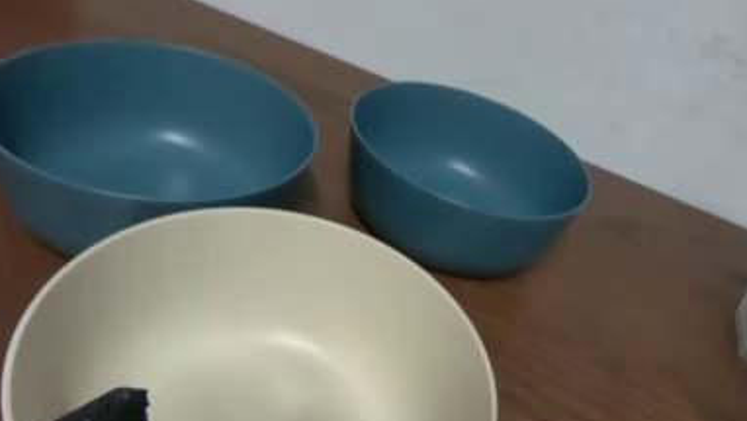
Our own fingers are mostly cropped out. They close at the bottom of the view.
Operator: How far does the dark blue bowl at pixel (x=139, y=132) sit from the gripper fingertips? Answer in a sentence.
Robot: I estimate 36.9 cm.
